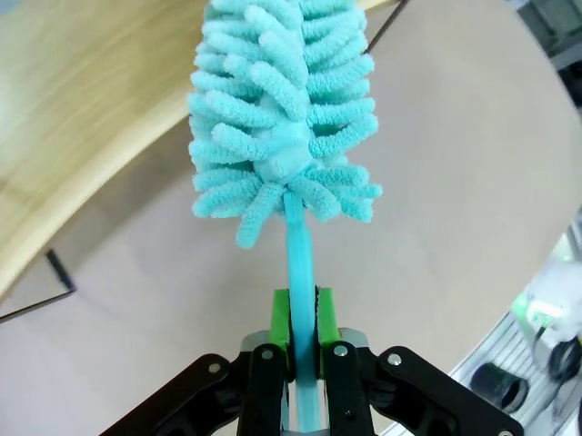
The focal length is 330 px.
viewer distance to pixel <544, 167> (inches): 17.1
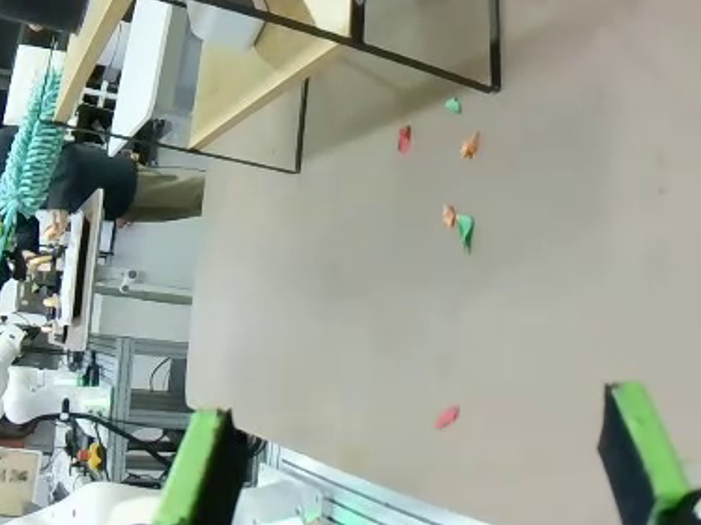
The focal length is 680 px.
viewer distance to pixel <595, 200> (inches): 19.5
